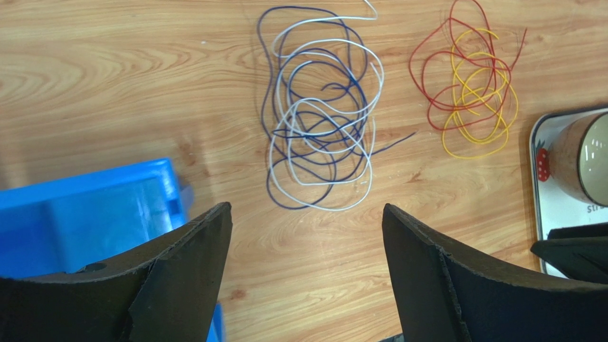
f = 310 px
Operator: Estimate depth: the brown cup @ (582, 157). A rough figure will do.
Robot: Around 39 cm.
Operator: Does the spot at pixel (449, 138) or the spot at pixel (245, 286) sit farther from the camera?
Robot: The spot at pixel (449, 138).
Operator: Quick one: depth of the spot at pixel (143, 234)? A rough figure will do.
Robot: About 32 cm.
